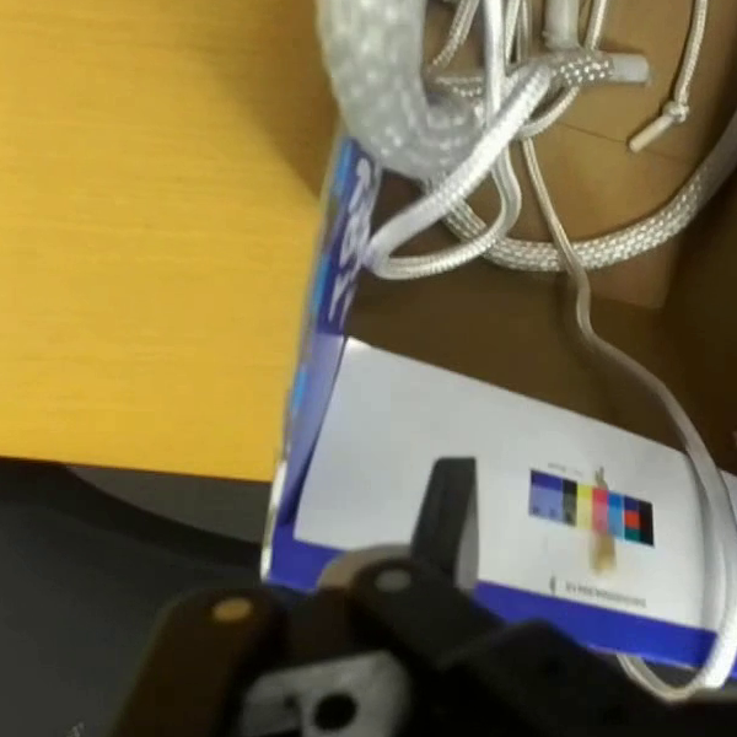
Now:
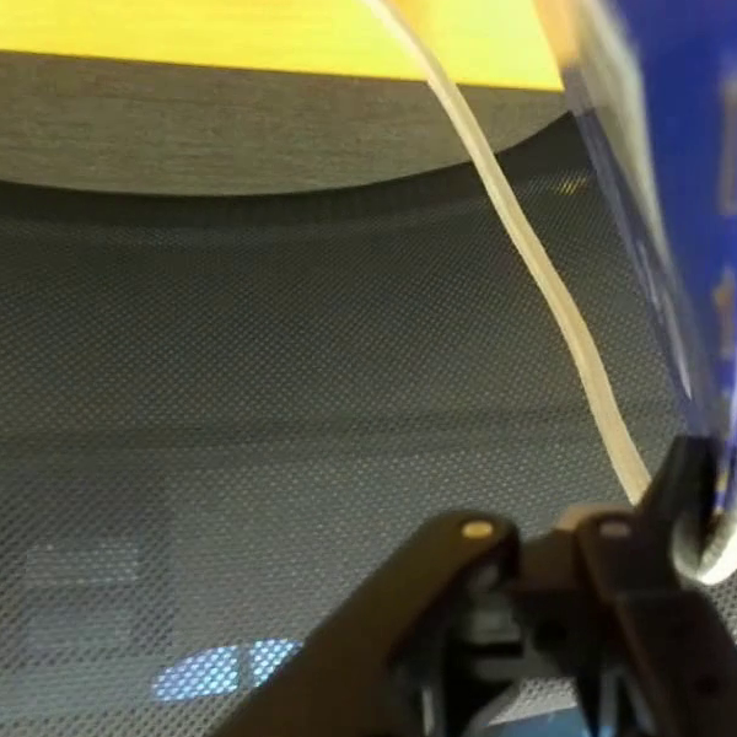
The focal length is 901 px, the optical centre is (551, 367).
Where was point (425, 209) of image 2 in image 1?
hidden
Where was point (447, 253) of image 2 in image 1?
hidden
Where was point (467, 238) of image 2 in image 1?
hidden
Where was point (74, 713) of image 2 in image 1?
out of view
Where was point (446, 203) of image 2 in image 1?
hidden
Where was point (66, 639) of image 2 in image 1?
out of view
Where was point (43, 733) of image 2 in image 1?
out of view
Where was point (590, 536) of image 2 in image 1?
on the gripper
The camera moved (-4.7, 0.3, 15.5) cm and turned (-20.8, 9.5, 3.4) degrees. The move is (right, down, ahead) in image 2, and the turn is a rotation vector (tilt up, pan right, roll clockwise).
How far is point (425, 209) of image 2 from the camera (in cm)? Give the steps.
Match in image 1: hidden, so can't triangulate
Estimated depth ≈ 47.0 cm
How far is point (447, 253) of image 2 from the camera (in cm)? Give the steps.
Match in image 1: hidden, so can't triangulate
Estimated depth ≈ 45.2 cm
